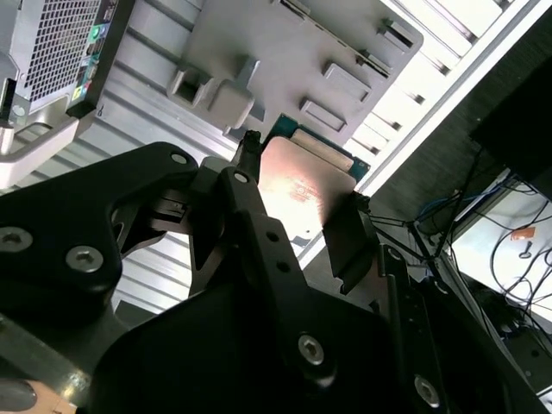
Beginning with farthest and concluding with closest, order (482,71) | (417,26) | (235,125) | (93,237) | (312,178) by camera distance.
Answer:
1. (482,71)
2. (417,26)
3. (235,125)
4. (312,178)
5. (93,237)

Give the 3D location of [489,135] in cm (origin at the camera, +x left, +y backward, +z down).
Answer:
(-77.1, -121.6, -25.0)

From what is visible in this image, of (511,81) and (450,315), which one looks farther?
(511,81)

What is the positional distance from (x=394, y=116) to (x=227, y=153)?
215 mm

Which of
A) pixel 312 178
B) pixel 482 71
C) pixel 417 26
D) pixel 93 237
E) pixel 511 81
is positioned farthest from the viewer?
pixel 511 81

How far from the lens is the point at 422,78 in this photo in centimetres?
39.3

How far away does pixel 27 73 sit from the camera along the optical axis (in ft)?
0.836

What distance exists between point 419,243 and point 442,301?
128.6 centimetres

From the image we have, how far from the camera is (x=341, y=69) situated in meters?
0.371

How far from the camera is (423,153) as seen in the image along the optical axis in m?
1.363

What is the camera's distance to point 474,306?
1.183m

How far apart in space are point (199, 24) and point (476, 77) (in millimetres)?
316

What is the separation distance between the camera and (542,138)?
1022 mm

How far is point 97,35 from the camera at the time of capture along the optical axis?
0.336 m

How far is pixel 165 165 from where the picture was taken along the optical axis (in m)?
0.098

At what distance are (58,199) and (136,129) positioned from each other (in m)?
0.395

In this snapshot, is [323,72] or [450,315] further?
[323,72]

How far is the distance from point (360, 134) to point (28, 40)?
1.122ft

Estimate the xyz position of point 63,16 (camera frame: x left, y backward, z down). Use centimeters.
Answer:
(16.4, -26.3, -14.7)

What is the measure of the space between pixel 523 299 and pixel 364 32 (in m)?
1.776

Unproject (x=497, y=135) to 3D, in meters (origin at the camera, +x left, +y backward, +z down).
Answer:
(-0.779, -1.185, -0.243)

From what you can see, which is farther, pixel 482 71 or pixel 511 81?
pixel 511 81

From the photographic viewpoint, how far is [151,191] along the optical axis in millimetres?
91
